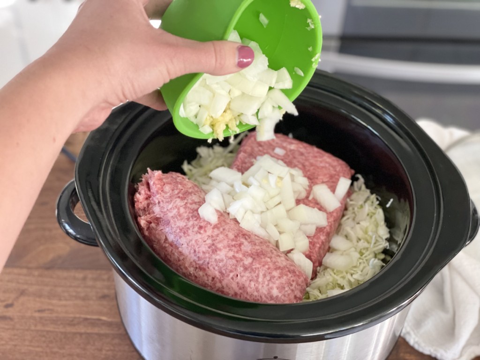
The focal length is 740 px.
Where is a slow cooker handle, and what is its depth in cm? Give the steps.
Pixel: (71, 218)
Opposite edges: (63, 187), (85, 244)
Size in the image = √((85 − 63)² + (244 − 187)²) = 61 px
Actual size ≈ 5.3 cm
Distance = focal length × actual size / size in the image = 740 × 5.3 / 61 = 64.3 cm
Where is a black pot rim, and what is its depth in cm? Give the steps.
Pixel: (291, 316)
Opposite edges: (93, 227), (467, 233)
Size in the image = √((467 − 93)² + (233 − 227)²) = 374 px
Actual size ≈ 30.6 cm
Distance = focal length × actual size / size in the image = 740 × 30.6 / 374 = 60.5 cm
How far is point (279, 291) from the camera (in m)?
0.624
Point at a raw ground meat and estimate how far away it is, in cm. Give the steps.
Pixel: (212, 244)
Opposite edges: (135, 194), (299, 301)
Size in the image = √((299 − 135)² + (301 − 194)²) = 196 px
Actual size ≈ 17.1 cm
Distance = focal length × actual size / size in the image = 740 × 17.1 / 196 = 64.6 cm
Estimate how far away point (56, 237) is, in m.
0.797
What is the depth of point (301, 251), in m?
0.691
